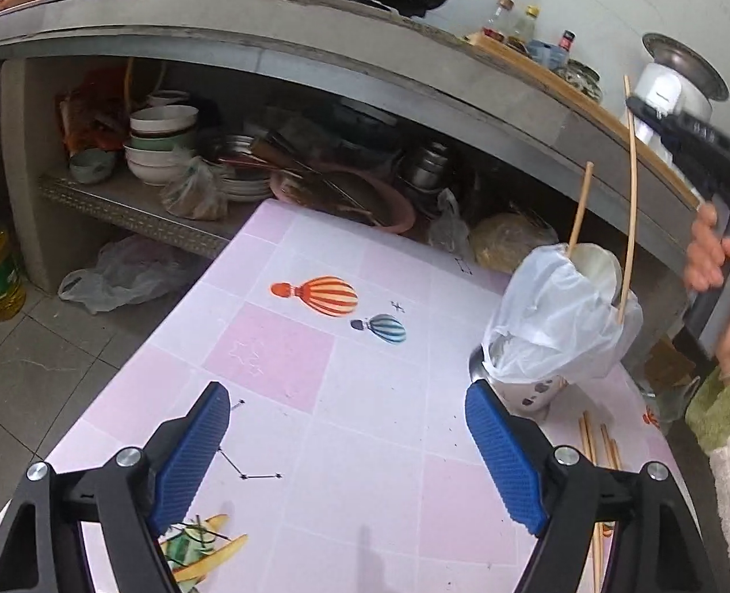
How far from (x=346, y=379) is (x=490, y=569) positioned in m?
0.211

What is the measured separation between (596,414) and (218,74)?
113.7 centimetres

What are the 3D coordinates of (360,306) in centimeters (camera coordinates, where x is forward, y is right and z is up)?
(38.9, -0.4, -1.1)

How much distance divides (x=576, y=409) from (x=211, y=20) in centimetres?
65.8

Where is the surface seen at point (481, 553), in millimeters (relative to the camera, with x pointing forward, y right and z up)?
(214, 94, -203)

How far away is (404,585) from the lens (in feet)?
0.595

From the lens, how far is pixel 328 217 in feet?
1.602

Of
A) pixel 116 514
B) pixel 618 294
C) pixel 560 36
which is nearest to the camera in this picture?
pixel 116 514

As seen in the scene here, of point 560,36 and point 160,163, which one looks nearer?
point 160,163

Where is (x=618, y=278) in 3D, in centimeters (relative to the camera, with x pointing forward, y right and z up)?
(29.0, 25.7, 1.8)

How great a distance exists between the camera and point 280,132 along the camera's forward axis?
2.345 feet

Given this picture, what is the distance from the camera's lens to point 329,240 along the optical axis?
1.468 feet

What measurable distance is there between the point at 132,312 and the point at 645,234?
1.131m

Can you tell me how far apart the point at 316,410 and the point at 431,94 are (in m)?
0.336

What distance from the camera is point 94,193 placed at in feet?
1.779

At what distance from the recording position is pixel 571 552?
0.045 meters

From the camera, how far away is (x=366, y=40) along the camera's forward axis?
0.303 m

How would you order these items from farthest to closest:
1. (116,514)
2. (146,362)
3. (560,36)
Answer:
1. (560,36)
2. (146,362)
3. (116,514)

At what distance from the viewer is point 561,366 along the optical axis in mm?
268

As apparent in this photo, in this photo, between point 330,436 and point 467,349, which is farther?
point 467,349

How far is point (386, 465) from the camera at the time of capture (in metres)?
0.256

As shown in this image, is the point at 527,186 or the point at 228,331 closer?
the point at 228,331

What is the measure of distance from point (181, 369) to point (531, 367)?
301mm
